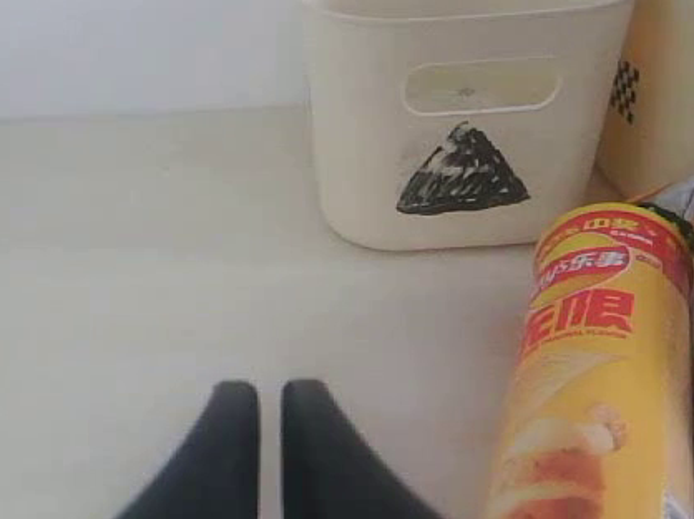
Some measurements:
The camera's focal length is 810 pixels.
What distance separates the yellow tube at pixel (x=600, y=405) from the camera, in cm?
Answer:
28 cm
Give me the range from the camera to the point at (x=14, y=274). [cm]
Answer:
47 cm
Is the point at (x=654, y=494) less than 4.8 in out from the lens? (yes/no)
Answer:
No
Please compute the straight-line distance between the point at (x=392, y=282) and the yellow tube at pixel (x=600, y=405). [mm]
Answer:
195 mm
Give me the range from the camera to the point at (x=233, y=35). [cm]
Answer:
64 cm
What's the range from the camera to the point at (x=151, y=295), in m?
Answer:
0.45 m
